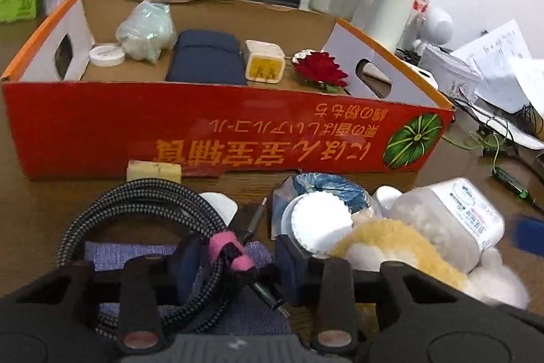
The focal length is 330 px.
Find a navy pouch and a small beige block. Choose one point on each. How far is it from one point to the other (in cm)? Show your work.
Navy pouch: at (206, 61), depth ≈ 28.7 cm
Small beige block: at (152, 170), depth ≈ 18.1 cm
Difference across the image ≈ 9.6 cm
Depth difference = 28.7 − 18.1 = 10.6 cm
Distance = √(difference across the image² + depth difference²) = √(9.6² + 10.6²) = 14.3 cm
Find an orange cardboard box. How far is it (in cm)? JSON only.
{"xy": [197, 140], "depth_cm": 18.8}
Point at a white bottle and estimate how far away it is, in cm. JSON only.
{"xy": [459, 214], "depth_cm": 16.7}
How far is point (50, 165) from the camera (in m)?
0.176
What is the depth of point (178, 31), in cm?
35.0
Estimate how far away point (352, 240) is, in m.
0.136
